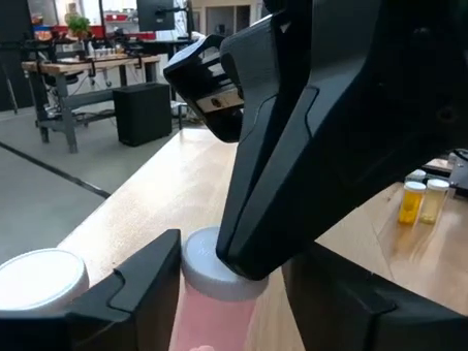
Relative to the camera, the pink bottle located at (210, 320) sits at a depth of 9.2 centimetres.
The in-plane displacement between the gripper axis and the pink bottle located at (210, 320) amounts to 0.9 centimetres to the left and 1.0 centimetres down.
